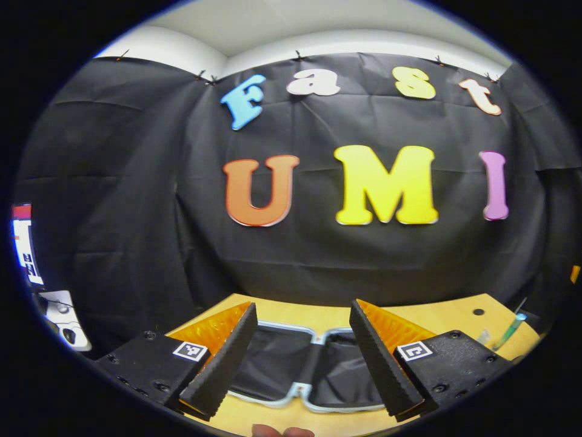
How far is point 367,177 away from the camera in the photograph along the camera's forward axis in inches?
22.03

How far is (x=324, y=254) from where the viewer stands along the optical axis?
62.3cm

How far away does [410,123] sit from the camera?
502 mm

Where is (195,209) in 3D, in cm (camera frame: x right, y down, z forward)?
(-39.2, -4.2, 72.8)

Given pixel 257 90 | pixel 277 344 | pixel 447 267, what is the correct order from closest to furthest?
pixel 277 344, pixel 447 267, pixel 257 90

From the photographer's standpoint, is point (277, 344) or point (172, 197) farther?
point (172, 197)

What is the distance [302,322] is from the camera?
543mm

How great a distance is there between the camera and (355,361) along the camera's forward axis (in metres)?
0.310

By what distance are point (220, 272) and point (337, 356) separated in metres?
0.600

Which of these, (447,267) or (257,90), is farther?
(257,90)

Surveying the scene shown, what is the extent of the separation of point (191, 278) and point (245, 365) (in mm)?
591

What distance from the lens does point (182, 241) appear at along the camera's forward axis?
75.0 cm

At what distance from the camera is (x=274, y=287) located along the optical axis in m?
0.690

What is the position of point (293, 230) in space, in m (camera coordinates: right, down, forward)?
(0.007, 0.048, 0.656)

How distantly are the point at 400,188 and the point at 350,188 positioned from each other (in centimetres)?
16.0

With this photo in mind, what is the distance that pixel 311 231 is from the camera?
0.633m

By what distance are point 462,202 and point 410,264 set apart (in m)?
0.304

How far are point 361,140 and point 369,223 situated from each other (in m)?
0.308

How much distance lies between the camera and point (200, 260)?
0.768 metres

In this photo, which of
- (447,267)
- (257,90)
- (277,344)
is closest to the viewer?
(277,344)

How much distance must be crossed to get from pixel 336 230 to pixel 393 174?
275 millimetres

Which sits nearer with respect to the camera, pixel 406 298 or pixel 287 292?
pixel 406 298

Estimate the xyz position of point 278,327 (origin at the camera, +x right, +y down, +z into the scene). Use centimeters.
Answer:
(-3.9, 32.1, 43.4)
